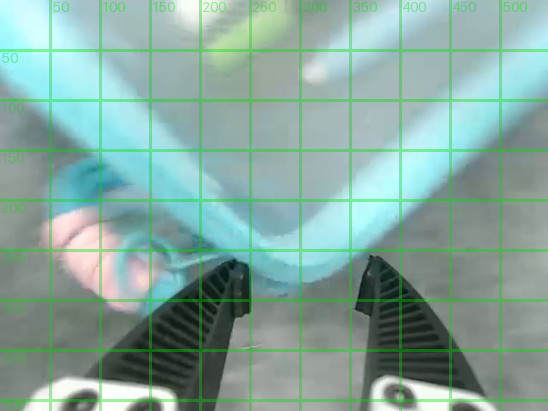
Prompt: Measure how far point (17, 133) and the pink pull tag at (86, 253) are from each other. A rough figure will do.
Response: I'd say 5 cm.

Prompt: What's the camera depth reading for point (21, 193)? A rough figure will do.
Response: Its depth is about 14 cm.

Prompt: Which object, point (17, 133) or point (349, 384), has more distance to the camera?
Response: Point (349, 384) is the farther one.

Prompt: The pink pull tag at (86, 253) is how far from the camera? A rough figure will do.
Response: I'd estimate 14 cm.

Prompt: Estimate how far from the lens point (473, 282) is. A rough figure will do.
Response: Around 15 cm.

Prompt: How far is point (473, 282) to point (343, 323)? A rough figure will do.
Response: Around 5 cm, point to point.

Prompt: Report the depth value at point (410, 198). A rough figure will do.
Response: About 14 cm.

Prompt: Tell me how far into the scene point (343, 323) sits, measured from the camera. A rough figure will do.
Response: Roughly 16 cm.

